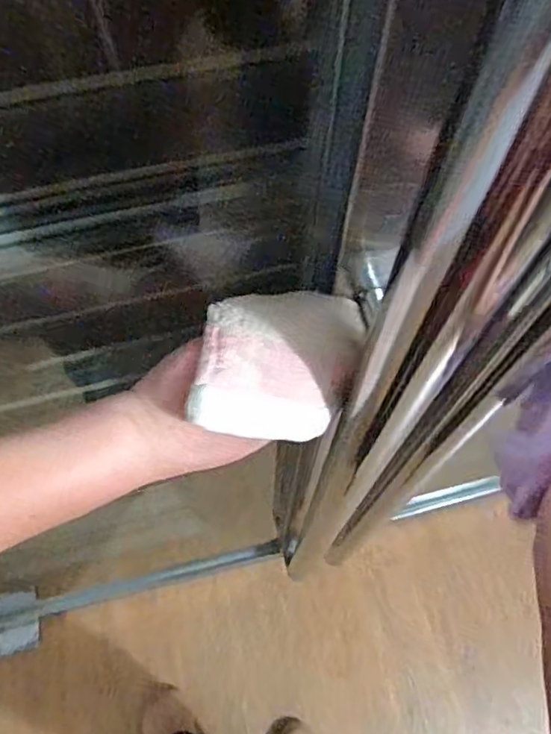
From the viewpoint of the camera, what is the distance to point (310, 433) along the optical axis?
0.36m

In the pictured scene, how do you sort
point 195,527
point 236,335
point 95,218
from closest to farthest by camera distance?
point 236,335, point 95,218, point 195,527

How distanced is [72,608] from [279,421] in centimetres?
114.0

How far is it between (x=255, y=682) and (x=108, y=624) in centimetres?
34.0

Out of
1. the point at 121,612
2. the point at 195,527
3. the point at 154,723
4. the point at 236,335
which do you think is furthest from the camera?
the point at 195,527

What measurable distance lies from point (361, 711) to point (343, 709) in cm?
3.9

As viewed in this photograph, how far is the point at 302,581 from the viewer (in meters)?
1.27

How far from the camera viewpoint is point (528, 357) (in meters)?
0.34

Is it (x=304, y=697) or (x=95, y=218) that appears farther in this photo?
(x=304, y=697)

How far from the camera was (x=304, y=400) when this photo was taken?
1.133 ft

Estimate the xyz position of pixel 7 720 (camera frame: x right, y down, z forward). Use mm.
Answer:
(-547, 722, 1179)

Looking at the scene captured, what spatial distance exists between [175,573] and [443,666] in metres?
0.61

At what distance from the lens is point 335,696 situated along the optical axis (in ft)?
3.96

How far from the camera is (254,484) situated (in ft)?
4.76

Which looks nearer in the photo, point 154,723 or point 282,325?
point 282,325

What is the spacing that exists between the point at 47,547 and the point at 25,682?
0.27 m

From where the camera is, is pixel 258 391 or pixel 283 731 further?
pixel 283 731

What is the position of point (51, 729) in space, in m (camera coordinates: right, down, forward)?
(-0.452, 0.735, 1.168)

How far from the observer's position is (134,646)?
1223 mm

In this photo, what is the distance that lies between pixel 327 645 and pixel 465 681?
292 mm

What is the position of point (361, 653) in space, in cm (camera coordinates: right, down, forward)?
(18.5, 61.6, 123.9)

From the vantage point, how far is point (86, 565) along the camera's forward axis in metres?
1.29

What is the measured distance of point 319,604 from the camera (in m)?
1.27
